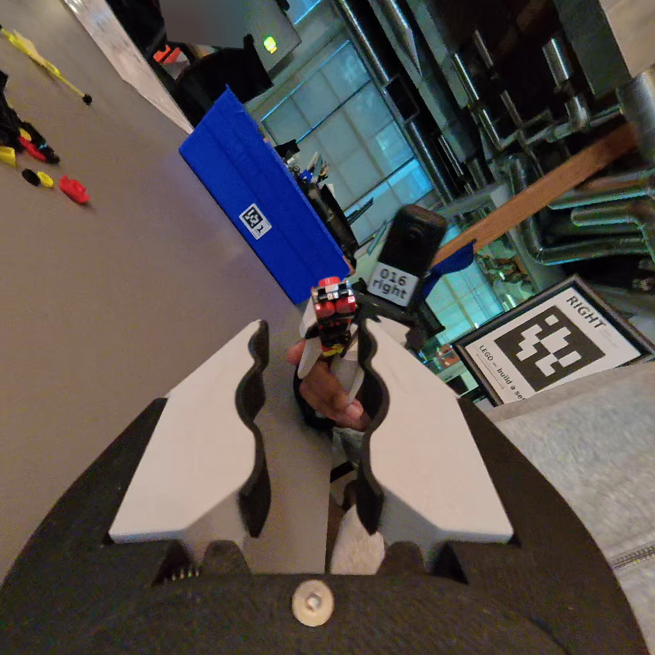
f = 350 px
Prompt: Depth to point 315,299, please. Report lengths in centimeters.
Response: 14.8 cm

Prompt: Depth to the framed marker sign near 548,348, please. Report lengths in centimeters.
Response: 79.2 cm

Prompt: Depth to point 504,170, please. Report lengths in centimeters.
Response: 395.9 cm

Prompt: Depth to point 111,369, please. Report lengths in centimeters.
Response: 15.7 cm

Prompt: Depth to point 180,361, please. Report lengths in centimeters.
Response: 20.7 cm

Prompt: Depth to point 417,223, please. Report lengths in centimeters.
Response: 29.4 cm

